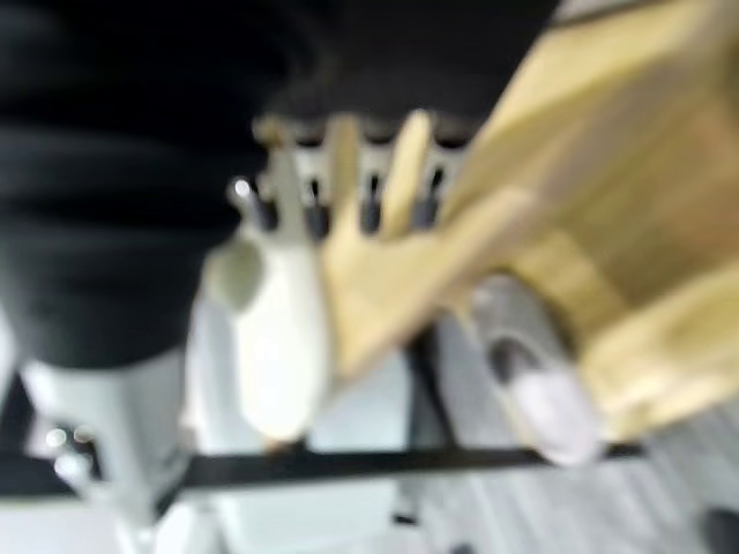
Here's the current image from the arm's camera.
measured depth of the point at (x=401, y=24): 8 centimetres
measured depth of the point at (x=101, y=345): 9 centimetres
measured depth of the point at (x=103, y=412): 11 centimetres
measured depth of the point at (x=688, y=464): 52 centimetres
measured depth of the point at (x=34, y=285): 8 centimetres
measured depth of the point at (x=363, y=72): 8 centimetres
estimated depth of the point at (x=479, y=62): 8 centimetres
